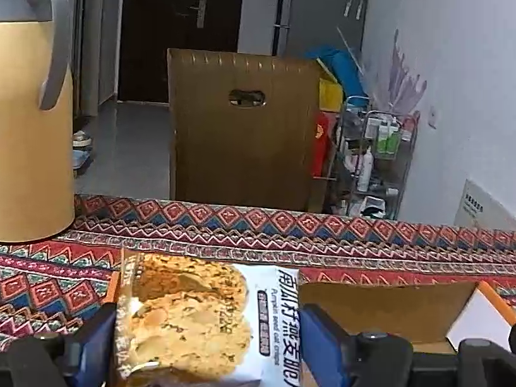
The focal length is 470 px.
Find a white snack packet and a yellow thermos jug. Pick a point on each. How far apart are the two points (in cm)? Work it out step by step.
White snack packet: at (207, 330), depth ~ 13.4 cm
Yellow thermos jug: at (14, 100), depth ~ 45.4 cm
Difference in the image plane ~ 24.8 cm
Depth difference = 45.4 - 13.4 = 32.0 cm
Distance = sqrt(difference in the image plane**2 + depth difference**2) = sqrt(24.8**2 + 32.0**2) = 40.5 cm
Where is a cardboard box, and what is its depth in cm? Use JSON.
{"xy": [435, 313], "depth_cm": 39.0}
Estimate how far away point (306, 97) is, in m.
1.169
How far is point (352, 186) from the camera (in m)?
2.128
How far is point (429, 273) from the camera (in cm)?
53.4
